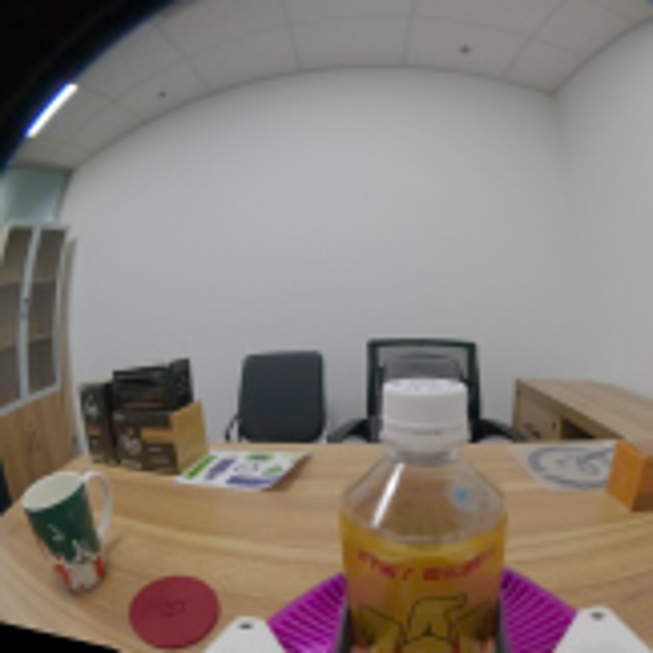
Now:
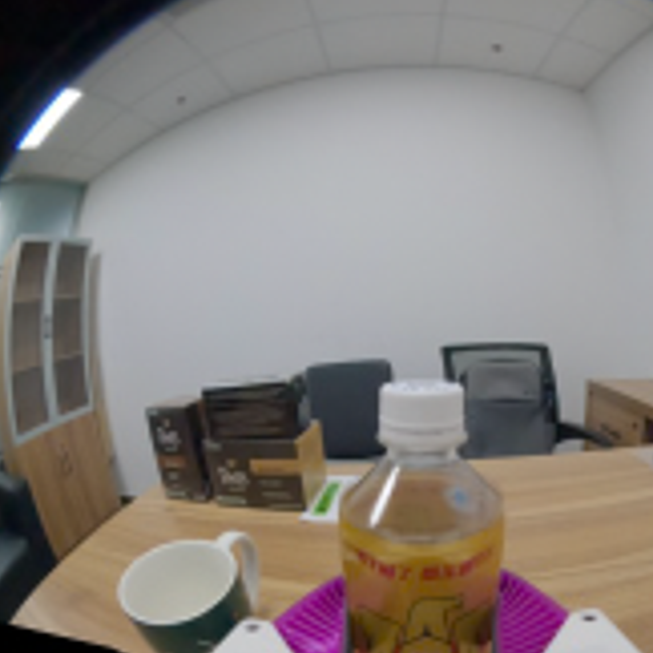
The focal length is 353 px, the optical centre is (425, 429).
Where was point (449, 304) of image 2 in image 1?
[386, 299]
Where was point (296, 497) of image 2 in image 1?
[171, 462]
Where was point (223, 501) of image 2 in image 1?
[126, 465]
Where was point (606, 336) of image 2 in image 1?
[547, 338]
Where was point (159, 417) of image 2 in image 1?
[86, 392]
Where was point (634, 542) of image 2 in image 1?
hidden
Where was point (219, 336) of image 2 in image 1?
[172, 323]
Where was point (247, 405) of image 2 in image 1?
[141, 383]
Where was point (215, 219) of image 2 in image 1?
[179, 211]
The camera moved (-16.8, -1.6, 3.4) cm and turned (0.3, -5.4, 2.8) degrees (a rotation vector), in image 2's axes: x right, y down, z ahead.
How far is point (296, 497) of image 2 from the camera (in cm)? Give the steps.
Match in image 1: (171, 462)
Lens distortion: too large to triangulate
Depth by eye ~ 42.1 cm
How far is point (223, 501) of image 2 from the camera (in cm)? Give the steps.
Match in image 1: (126, 465)
Lens distortion: too large to triangulate
Depth by eye ~ 42.9 cm
